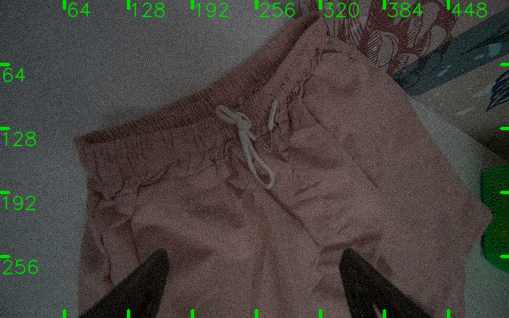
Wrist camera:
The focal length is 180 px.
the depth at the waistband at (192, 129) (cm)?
17.4 centimetres
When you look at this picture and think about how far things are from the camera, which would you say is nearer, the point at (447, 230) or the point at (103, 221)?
the point at (103, 221)
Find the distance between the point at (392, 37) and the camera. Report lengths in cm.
27.1 centimetres
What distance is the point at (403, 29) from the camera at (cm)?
25.9 centimetres
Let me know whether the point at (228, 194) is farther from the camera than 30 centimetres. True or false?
false
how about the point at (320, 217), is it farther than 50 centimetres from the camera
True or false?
false
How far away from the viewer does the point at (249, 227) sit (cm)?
18.1 centimetres
